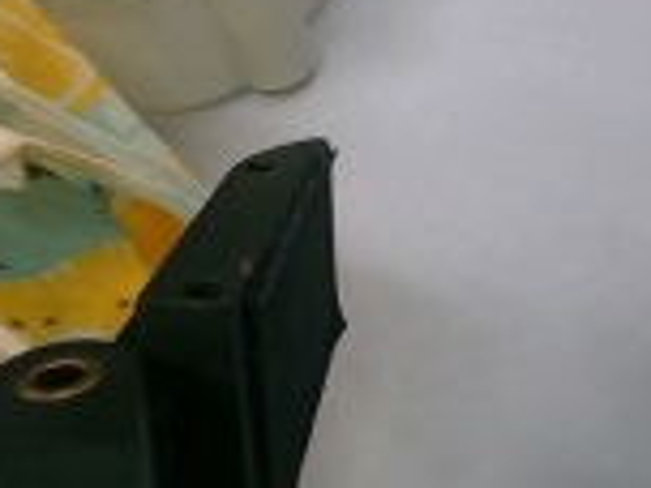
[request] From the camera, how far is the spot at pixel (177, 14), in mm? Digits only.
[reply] 178
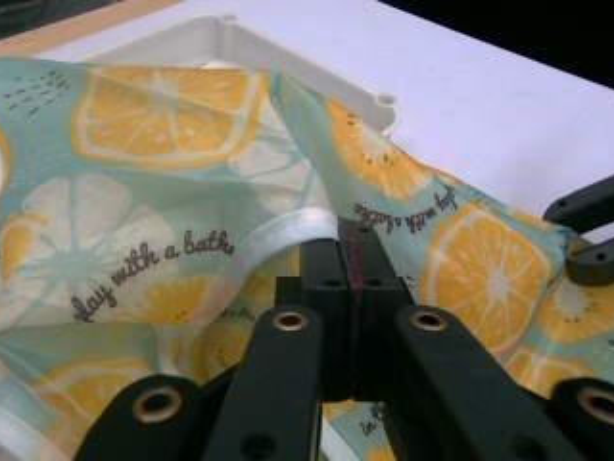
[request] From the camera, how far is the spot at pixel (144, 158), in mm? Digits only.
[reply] 104
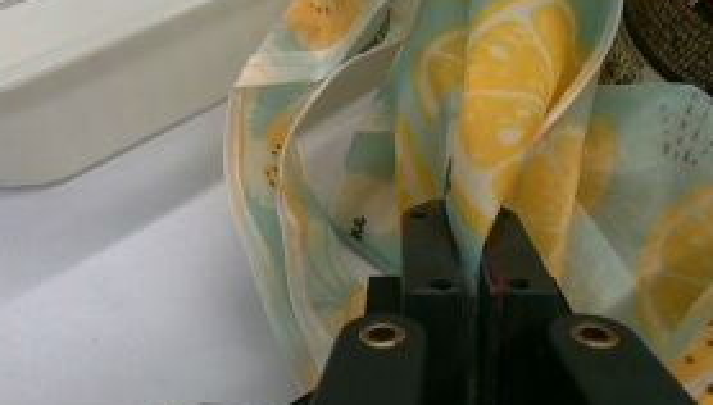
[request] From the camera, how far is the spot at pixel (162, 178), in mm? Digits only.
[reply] 148
